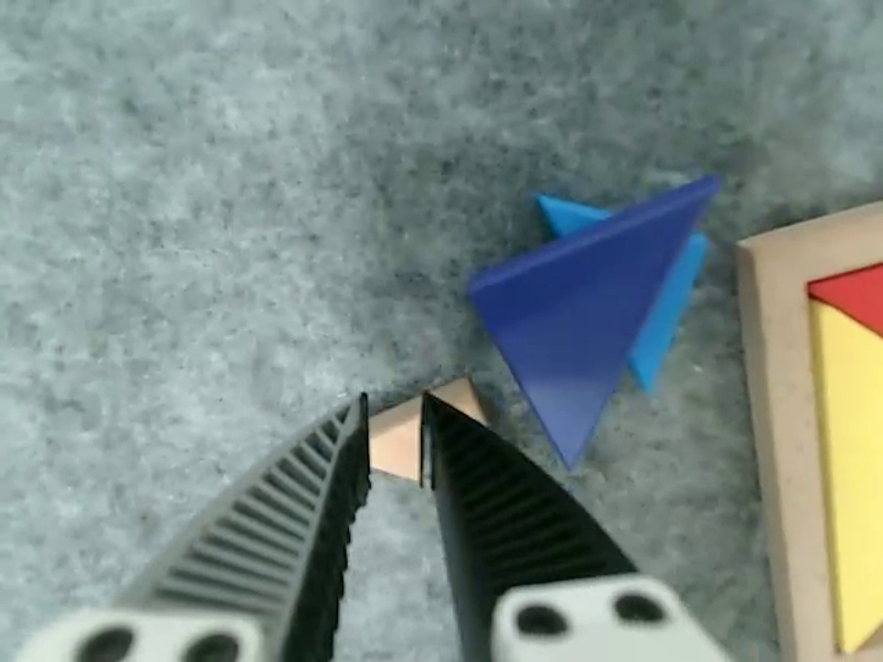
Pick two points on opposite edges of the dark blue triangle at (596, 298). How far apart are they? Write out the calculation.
True size ≈ 2.6 cm
Edges: (517, 258), (642, 322)
Apparent size = √((642 − 517)² + (322 − 258)²) = 140 px
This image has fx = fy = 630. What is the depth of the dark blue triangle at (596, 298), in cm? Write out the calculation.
Distance = focal length × true size / apparent size = 630 × 2.6 / 140 = 11.7 cm
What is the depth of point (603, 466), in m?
0.146
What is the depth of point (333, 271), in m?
0.130
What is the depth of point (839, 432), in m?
0.133
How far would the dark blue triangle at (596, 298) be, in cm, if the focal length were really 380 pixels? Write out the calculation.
Distance = focal length × true size / apparent size = 380 × 2.6 / 140 = 7.1 cm
